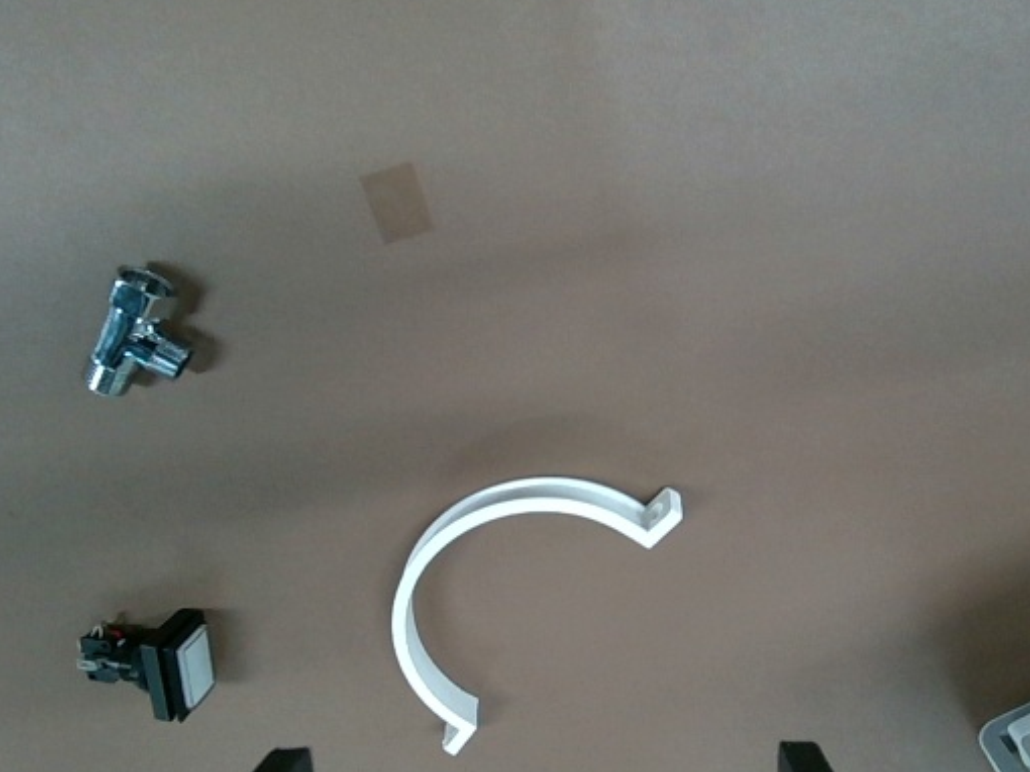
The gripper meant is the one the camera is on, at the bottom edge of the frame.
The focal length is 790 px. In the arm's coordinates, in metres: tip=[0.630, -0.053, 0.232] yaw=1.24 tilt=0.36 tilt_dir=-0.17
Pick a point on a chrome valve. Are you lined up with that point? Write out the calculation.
Chrome valve: at (136, 332)
Spot straight below the gripper: (545, 380)
Error right in the picture ≈ -0.178 m
Error up in the picture ≈ 0.037 m
Picture right, in the arm's axes = (cos(yaw), sin(yaw)) = (cos(1.24), sin(1.24)) = (0.325, 0.946)
Picture up, in the arm's axes = (-sin(yaw), cos(yaw)) = (-0.946, 0.325)
Move = error right * picture right + error up * picture up = -0.178 * (0.325, 0.946) + 0.037 * (-0.946, 0.325) = (-0.093, -0.156) m
Goal = tip + move = (0.630, -0.053) + (-0.093, -0.156) = (0.537, -0.209) m
Length of the move = sqrt((-0.093)^2 + (-0.156)^2) = 0.182 m
Lined up (within 0.02 m)? 0.182 >= 0.02, so no
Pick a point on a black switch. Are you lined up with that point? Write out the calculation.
Black switch: at (160, 665)
Spot straight below the gripper: (545, 380)
Error right in the picture ≈ -0.204 m
Error up in the picture ≈ -0.130 m
Picture right, in the arm's axes = (cos(yaw), sin(yaw)) = (cos(1.24), sin(1.24)) = (0.325, 0.946)
Picture up, in the arm's axes = (-sin(yaw), cos(yaw)) = (-0.946, 0.325)
Move = error right * picture right + error up * picture up = -0.204 * (0.325, 0.946) + (-0.130) * (-0.946, 0.325) = (0.057, -0.235) m
Goal = tip + move = (0.630, -0.053) + (0.057, -0.235) = (0.687, -0.288) m
Length of the move = sqrt(0.057^2 + (-0.235)^2) = 0.242 m
Lined up (within 0.02 m)? 0.242 >= 0.02, so no
